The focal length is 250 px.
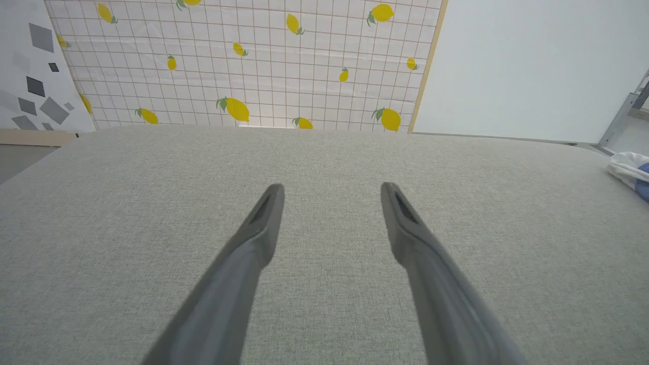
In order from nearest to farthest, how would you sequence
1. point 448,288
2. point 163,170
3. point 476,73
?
point 448,288
point 163,170
point 476,73

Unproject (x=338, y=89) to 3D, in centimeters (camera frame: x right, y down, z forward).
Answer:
(5.7, -31.6, 92.9)

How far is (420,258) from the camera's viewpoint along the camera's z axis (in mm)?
86

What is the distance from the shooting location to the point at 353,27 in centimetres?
81.4

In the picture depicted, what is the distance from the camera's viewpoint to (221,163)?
1.154 feet

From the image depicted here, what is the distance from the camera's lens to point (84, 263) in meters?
0.212

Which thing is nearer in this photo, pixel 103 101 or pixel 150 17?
pixel 150 17

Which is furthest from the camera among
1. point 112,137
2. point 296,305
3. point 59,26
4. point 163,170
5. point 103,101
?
point 103,101

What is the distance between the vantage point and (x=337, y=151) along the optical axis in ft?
1.320

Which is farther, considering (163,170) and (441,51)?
(441,51)

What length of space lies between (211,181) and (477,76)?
1.225m

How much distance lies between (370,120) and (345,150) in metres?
0.640

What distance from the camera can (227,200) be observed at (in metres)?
0.288

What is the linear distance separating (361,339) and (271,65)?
0.881 metres

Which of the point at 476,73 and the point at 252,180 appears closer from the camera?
the point at 252,180

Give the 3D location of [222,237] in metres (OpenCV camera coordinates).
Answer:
(-0.099, 0.062, 0.244)

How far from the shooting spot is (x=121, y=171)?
327mm

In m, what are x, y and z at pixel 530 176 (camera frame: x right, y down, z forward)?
(0.318, 0.004, 0.372)

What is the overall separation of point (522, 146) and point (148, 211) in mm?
639

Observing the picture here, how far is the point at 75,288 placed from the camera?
19.3cm

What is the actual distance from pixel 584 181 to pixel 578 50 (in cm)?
112.6

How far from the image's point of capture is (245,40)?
82.6 cm

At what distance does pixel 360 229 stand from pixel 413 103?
0.839m
